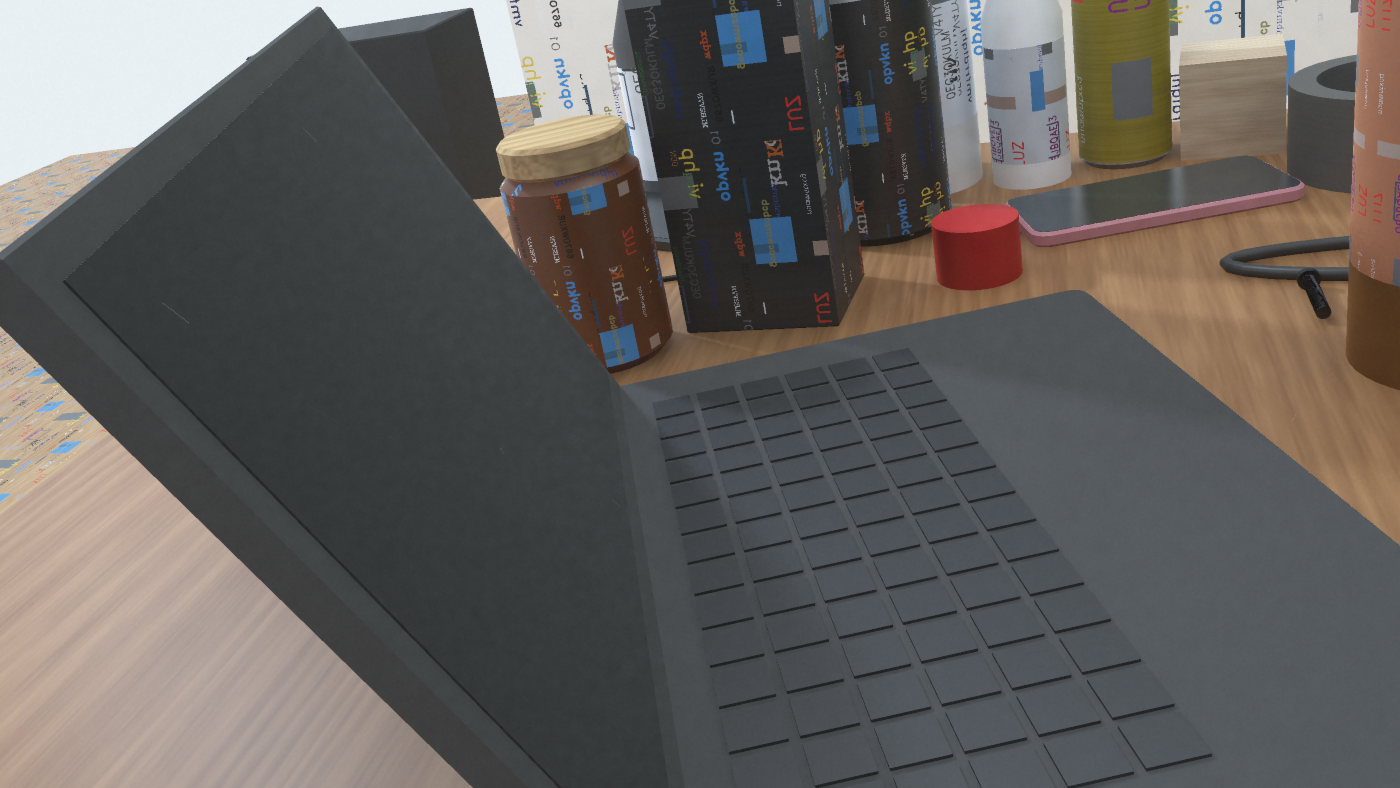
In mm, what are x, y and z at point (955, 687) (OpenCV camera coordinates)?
(68, 78, 336)

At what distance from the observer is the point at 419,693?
9.11 inches

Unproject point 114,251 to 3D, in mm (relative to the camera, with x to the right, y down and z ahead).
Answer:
(-103, -25, 223)

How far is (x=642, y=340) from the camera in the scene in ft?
1.961

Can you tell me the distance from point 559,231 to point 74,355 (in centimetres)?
37.7

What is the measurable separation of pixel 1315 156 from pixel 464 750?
1.916 feet

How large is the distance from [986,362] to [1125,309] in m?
0.093

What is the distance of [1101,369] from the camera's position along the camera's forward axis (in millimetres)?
491

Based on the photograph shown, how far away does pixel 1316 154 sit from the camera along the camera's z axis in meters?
0.654

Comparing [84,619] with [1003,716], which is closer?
[1003,716]

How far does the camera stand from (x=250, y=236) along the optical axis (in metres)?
0.283

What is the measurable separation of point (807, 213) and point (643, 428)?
0.140m

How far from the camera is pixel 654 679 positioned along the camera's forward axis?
1.157 feet

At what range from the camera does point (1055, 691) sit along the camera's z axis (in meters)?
0.328

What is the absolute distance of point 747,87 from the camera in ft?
1.859

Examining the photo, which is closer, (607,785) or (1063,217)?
(607,785)

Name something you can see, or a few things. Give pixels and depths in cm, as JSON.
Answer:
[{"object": "phone", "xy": [1153, 200], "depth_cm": 66.4}, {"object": "bolt", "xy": [1314, 291], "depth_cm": 53.2}]

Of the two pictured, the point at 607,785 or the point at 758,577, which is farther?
the point at 758,577
